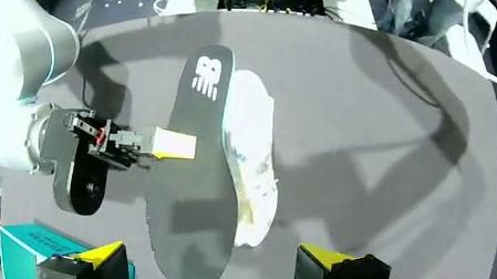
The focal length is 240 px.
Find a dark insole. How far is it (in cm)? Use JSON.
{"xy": [192, 205], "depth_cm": 21.1}
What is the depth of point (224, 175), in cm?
21.3
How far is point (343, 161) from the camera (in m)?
0.405
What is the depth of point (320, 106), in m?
0.425
